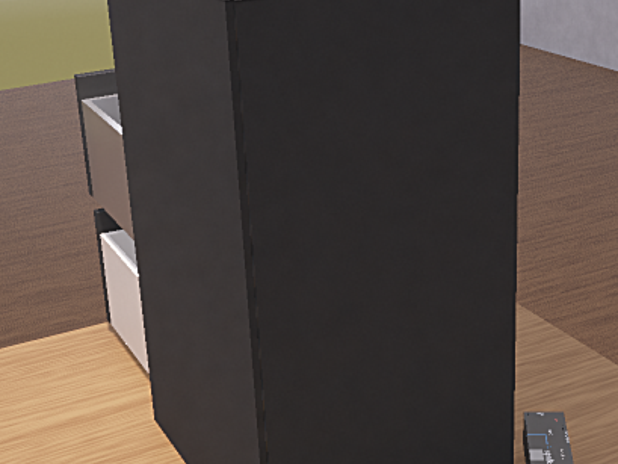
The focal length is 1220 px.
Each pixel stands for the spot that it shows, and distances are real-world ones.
- What distance separates the spot at pixel (426, 454) from the spot at pixel (150, 411)? Reply in plain English.
- From the spot at pixel (426, 454) to the spot at pixel (150, 411) it is 38.4 centimetres.
- What distance separates the spot at pixel (209, 461) from the spot at pixel (537, 419)? Reply in plain English.
- From the spot at pixel (209, 461) to the spot at pixel (537, 419) it is 33.4 centimetres.
- What distance separates the spot at pixel (165, 56) from the spot at pixel (331, 431)? Reply in plain English.
- From the spot at pixel (165, 56) to the spot at pixel (331, 431) it is 35.3 centimetres.
- Is the spot at pixel (150, 411) in excess of 80 centimetres from the lens?
- yes
- Find the distance between the spot at pixel (331, 431) and the camera. Reply in plain English.
- The spot at pixel (331, 431) lies at roughly 105.6 centimetres from the camera.
- How far away does the spot at pixel (165, 56) sit from the point where this was shot? Reply in plain English.
- The camera depth at the spot at pixel (165, 56) is 104.8 centimetres.
